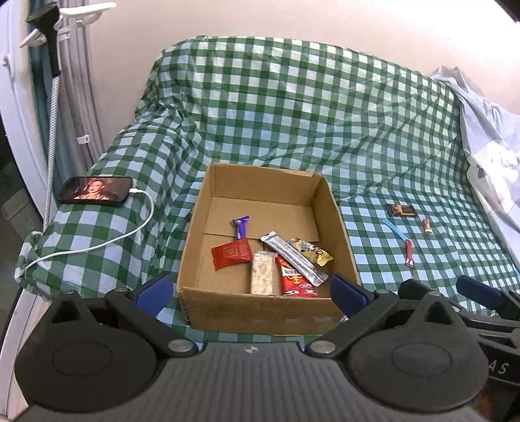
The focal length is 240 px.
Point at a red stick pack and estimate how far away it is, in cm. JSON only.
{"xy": [233, 252], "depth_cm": 46.9}
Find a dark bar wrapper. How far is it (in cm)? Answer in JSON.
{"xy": [394, 210], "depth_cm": 67.2}
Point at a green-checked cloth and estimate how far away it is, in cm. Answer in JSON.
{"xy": [363, 120], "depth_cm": 71.9}
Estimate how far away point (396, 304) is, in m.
0.08
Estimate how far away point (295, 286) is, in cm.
43.6
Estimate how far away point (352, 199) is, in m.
0.72
